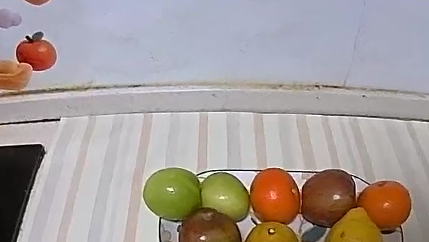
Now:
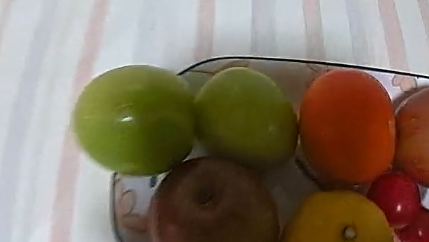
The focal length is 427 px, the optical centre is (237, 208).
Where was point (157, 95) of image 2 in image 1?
[184, 180]
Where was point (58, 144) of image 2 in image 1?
[125, 214]
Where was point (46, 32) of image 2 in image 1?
[112, 158]
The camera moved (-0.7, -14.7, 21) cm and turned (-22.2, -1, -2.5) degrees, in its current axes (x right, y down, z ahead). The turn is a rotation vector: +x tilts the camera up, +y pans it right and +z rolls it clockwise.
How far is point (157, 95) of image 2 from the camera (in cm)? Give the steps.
Same point in image 1: (184, 180)
Lens distortion: small
With the camera's turn undone = (184, 180) rotated by (22.2, 1, 2.5) degrees = (192, -2)
Shift in y = -2 - 95 = -97 px
Pixels from centre = -2 - 208 = -210 px
Depth = (focal length × move down - pixels from centre × move ahead) / shift = (427 × (-14.7) - (-210) × 21) / (-97) = (-6276.9 - (-4410)) / (-97) = -1866.9 / (-97) = 19.2 cm
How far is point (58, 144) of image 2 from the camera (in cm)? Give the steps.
Same point in image 1: (125, 214)
Lens distortion: too large to triangulate
Depth ≈ 25.9 cm
